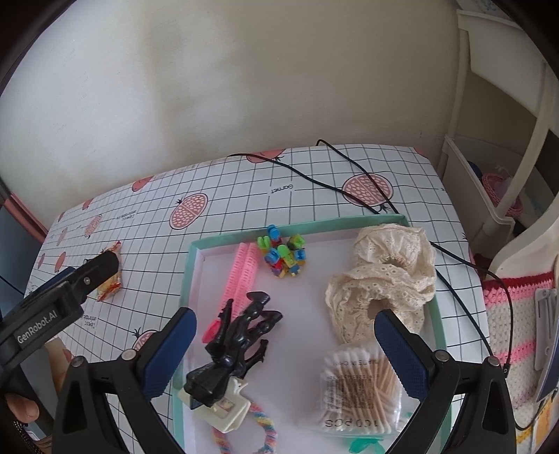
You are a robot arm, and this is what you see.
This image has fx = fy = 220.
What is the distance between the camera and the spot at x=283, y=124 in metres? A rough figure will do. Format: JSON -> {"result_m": 0.37}
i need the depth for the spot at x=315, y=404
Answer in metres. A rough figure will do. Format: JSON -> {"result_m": 0.14}
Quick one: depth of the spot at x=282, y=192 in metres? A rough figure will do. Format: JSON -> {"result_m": 0.28}
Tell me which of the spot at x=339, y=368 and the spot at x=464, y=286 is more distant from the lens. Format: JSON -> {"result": "spot at x=464, y=286"}
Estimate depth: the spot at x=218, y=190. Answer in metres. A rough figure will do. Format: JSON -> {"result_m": 0.32}
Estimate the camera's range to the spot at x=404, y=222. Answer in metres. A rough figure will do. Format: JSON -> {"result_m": 0.19}
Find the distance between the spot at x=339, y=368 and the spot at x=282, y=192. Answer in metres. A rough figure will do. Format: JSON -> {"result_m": 0.23}
